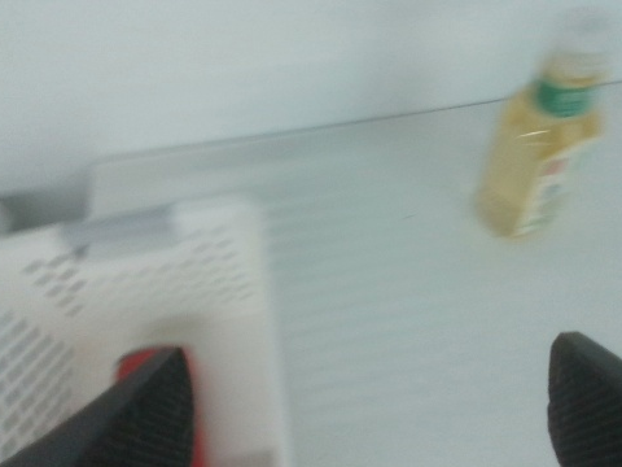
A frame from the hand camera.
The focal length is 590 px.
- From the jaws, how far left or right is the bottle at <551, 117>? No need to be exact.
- right: 13 centimetres
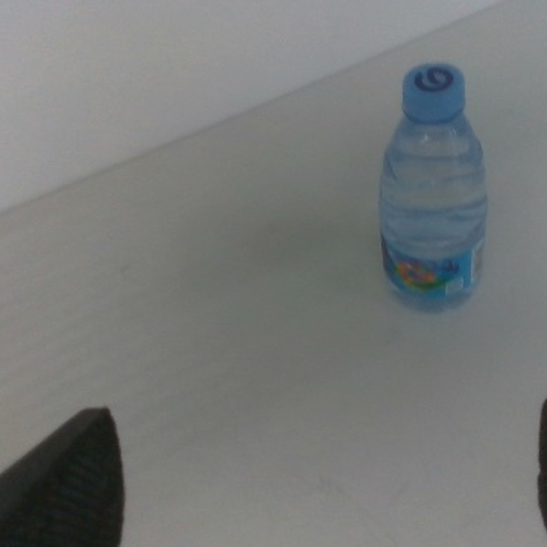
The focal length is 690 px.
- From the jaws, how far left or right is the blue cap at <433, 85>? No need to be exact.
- right: 6 centimetres
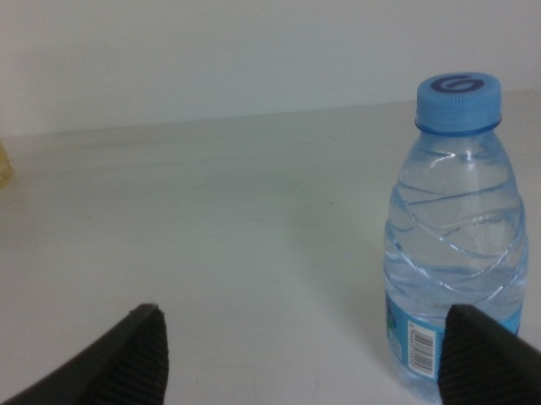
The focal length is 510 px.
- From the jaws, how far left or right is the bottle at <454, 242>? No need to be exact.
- right: 6 centimetres
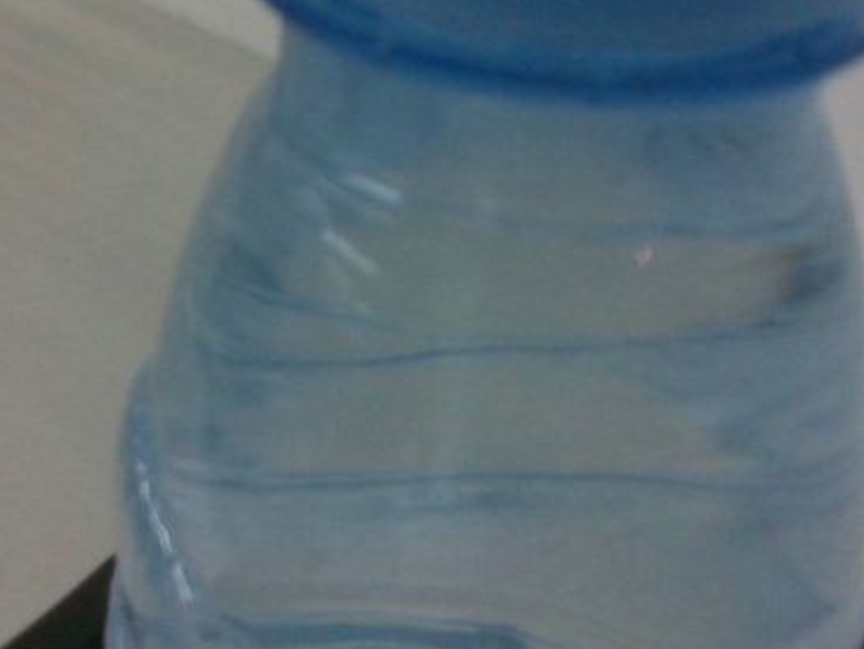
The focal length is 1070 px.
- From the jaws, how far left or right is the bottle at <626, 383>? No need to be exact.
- right: 7 centimetres
